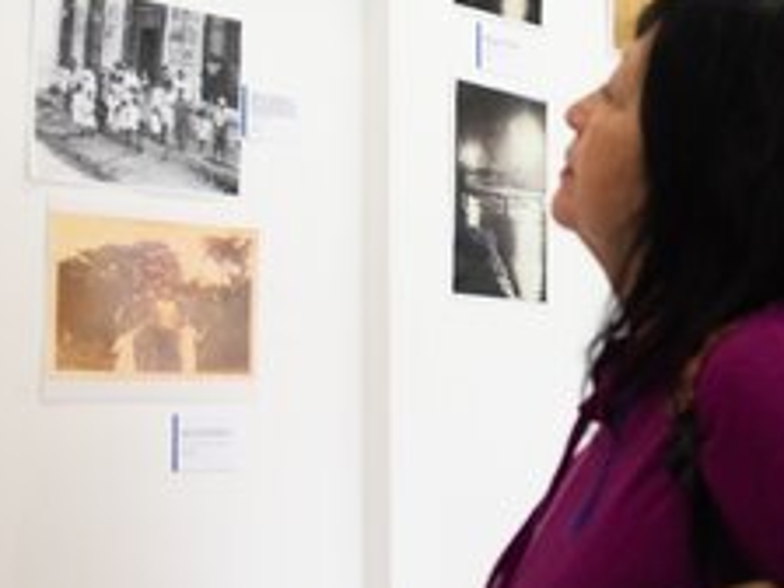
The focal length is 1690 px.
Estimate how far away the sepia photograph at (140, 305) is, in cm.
216.6
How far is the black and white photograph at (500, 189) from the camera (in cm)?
264.3
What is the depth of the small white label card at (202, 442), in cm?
220.9
